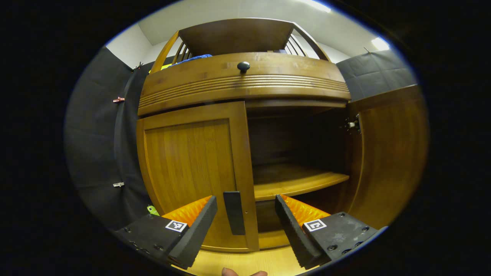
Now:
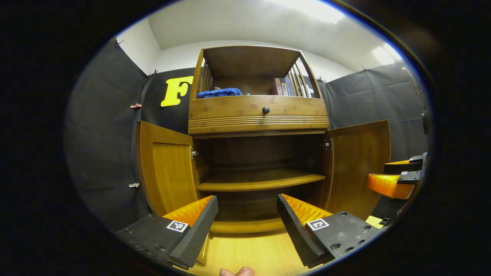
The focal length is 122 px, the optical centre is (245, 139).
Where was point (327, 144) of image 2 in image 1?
[351, 124]
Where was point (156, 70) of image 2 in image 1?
[141, 63]
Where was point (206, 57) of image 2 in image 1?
[184, 37]
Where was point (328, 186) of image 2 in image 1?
[353, 191]
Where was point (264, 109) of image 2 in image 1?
[240, 65]
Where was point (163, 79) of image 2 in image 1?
[147, 70]
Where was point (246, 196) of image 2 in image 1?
hidden
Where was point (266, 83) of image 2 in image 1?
hidden
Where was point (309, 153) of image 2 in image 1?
[322, 142]
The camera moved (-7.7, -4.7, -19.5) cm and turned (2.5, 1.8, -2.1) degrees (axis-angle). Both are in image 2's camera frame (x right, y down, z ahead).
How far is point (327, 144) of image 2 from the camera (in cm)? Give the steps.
Match in image 1: (351, 124)
Lens distortion: too large to triangulate
Estimated depth ≈ 42.0 cm
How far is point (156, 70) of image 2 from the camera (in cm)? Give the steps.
Match in image 1: (141, 63)
Lens distortion: too large to triangulate
Estimated depth ≈ 83.0 cm
